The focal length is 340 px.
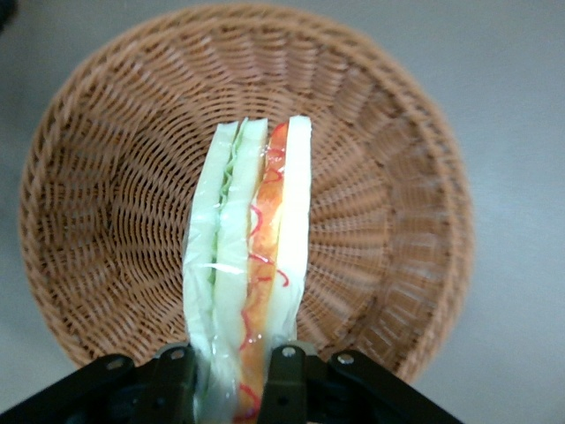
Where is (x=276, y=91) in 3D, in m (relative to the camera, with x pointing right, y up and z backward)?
(-0.006, 0.088, -0.241)

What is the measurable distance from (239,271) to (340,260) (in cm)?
14.1

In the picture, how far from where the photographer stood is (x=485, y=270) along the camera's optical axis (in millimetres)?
272

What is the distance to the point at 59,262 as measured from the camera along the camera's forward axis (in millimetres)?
239

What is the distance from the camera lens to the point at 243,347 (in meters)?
0.127

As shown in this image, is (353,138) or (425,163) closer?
(425,163)

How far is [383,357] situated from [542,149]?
19.4 centimetres

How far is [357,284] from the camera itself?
0.266 meters

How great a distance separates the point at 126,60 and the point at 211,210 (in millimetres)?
125

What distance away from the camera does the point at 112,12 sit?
9.89 inches

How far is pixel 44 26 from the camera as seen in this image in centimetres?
25.5

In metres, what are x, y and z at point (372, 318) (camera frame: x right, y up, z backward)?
(0.067, -0.078, -0.261)

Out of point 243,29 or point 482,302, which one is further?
point 482,302

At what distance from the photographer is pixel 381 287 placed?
26.1 cm

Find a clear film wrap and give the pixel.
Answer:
[213, 269]

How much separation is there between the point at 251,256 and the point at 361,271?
0.148 metres

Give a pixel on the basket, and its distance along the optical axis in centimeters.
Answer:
(97, 222), 26.0 centimeters

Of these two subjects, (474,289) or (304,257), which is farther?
(474,289)

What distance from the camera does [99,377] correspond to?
10.2cm
